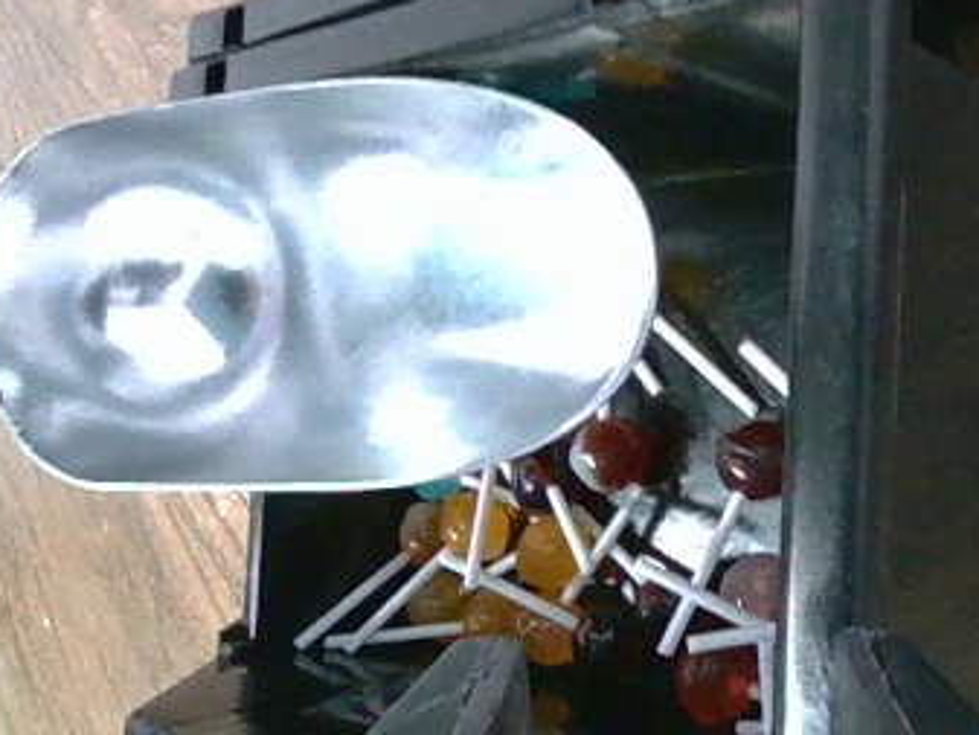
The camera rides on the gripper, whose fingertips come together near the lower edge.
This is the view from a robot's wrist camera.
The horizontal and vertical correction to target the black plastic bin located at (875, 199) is 0.018 m to the right and 0.035 m up.
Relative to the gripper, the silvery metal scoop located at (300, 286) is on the left.
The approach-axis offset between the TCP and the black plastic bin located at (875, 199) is 0.028 m.
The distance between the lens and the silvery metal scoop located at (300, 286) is 0.175 m.
